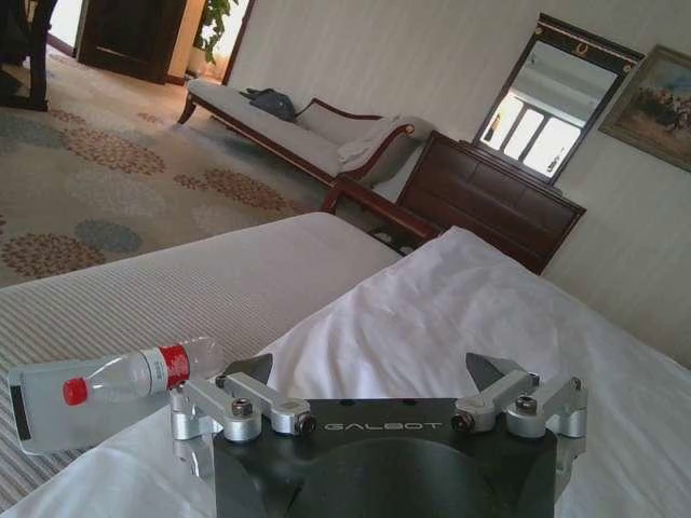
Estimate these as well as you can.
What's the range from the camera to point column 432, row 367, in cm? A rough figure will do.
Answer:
66 centimeters
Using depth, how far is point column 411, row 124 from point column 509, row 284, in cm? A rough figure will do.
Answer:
184 centimeters
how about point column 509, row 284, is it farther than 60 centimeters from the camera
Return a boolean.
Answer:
True
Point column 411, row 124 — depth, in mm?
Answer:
2827 millimeters
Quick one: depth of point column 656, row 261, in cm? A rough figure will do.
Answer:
311 centimeters
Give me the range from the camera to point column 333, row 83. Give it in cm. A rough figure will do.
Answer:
373 centimeters
